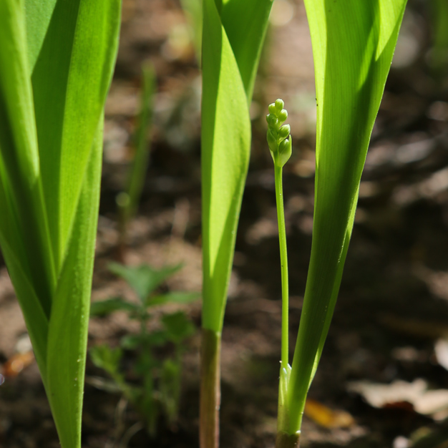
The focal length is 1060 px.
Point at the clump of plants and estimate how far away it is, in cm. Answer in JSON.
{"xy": [146, 344], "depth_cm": 31.0}
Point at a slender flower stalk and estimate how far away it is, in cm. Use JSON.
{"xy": [286, 436], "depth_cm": 23.8}
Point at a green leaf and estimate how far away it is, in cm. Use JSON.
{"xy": [341, 64], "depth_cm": 21.6}
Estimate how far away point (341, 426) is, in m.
0.349
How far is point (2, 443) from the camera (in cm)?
32.1
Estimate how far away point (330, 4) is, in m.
0.211
